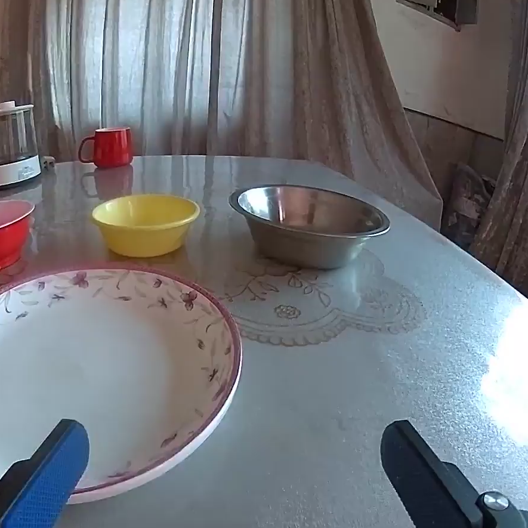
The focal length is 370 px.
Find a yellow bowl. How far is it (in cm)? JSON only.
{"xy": [150, 214], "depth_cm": 41.3}
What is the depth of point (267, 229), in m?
0.340
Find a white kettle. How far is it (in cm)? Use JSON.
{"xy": [8, 144], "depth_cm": 57.5}
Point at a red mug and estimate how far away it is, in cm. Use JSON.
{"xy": [110, 144], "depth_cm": 69.4}
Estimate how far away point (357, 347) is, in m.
0.267
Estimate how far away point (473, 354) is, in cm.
26.6
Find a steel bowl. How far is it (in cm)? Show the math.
Location: (286, 238)
Edge pixels: (240, 213), (368, 239)
Size in pixels = √((368 - 240)² + (239 - 213)²) = 131 px
Physical size ≈ 12.3 cm
Depth = focal length × physical size / size in pixels = 370 × 12.3 / 131 = 34.7 cm
